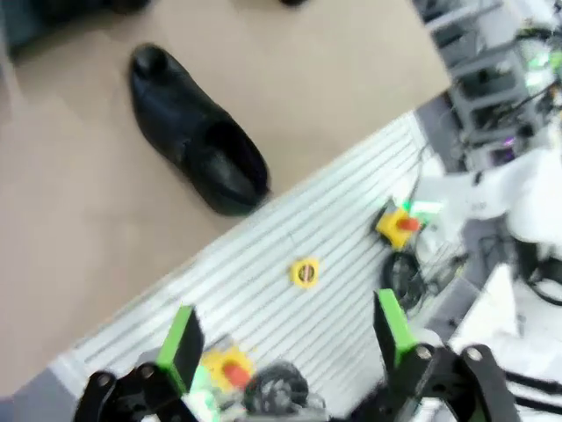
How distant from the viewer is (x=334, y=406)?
0.711 m

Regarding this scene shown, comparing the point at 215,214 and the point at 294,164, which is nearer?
the point at 215,214

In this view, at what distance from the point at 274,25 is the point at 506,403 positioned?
577 millimetres

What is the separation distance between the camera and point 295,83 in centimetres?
50.3

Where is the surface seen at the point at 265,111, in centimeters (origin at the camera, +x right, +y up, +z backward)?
(-2.6, 16.2, -47.5)

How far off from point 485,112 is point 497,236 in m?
1.186

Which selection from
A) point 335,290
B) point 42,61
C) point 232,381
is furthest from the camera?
point 335,290

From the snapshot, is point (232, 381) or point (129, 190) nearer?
point (129, 190)

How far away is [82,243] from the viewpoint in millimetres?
345

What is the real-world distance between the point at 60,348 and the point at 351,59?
693mm

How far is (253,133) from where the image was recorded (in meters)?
0.463

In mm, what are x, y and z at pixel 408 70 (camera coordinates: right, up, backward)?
(297, 343, -658)

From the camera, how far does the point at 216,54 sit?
436mm

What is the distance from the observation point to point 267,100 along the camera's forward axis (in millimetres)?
477

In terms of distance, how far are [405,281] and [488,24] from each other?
136.19 inches

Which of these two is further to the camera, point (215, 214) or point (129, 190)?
point (215, 214)

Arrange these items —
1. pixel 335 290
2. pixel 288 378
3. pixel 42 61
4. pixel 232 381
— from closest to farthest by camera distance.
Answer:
pixel 42 61, pixel 232 381, pixel 288 378, pixel 335 290

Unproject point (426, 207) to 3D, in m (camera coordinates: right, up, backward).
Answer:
(0.372, 0.022, -0.768)

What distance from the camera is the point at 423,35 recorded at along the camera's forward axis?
2.315ft

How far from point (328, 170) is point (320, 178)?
2.9 centimetres

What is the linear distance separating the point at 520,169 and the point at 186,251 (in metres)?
0.688

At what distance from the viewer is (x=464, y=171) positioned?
2.338 metres

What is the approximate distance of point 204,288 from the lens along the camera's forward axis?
56.4 cm
